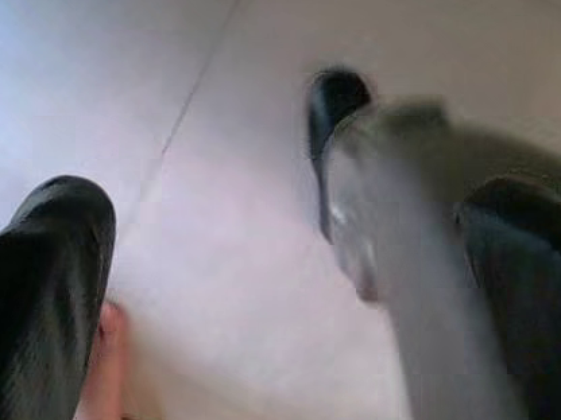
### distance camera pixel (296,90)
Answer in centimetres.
58.5 centimetres.

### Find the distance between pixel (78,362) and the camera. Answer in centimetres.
8.4 centimetres.

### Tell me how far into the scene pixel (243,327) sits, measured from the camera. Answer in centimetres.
66.0 centimetres.

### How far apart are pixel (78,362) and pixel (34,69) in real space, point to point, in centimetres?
57.9 centimetres.

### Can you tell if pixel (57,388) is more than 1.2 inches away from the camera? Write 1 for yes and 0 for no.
1

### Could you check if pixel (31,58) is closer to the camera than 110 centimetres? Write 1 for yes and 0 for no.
1

